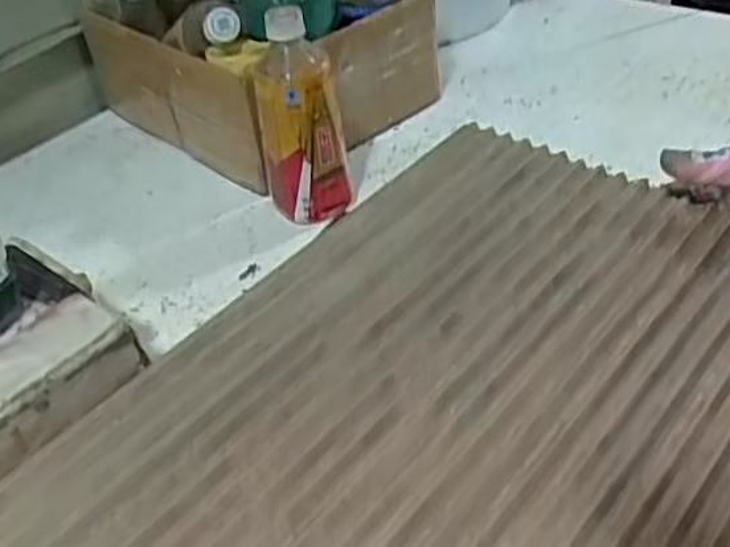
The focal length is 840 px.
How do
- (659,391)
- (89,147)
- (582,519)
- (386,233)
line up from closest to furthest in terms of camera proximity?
(582,519), (659,391), (386,233), (89,147)

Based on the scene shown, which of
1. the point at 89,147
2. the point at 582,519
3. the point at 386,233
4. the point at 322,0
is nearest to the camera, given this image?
the point at 582,519

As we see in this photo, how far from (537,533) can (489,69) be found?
27.35 inches

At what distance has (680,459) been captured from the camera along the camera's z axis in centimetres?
44.5

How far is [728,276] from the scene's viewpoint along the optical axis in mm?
551

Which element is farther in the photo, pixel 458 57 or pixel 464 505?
pixel 458 57

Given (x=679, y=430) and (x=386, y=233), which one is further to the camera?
(x=386, y=233)

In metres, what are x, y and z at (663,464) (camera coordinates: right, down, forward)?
(0.154, 0.099, 0.444)

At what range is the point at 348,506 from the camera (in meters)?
0.43

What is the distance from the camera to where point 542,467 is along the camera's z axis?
0.45m

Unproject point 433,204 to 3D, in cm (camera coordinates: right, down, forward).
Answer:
(5.1, -5.2, 63.3)

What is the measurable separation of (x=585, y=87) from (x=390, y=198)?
39.3cm

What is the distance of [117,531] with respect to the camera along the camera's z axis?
43.7cm

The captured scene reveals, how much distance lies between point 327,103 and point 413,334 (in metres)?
0.25

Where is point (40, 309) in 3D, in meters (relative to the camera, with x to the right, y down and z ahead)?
(-0.209, 0.023, 0.535)

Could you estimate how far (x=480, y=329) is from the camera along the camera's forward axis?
0.54 m

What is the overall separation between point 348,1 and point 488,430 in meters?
0.51

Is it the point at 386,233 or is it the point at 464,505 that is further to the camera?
the point at 386,233

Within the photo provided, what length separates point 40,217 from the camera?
794 mm

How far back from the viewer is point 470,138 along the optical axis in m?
0.72

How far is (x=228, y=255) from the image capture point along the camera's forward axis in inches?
29.23

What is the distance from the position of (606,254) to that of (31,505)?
1.287 ft

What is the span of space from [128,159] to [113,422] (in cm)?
43.9
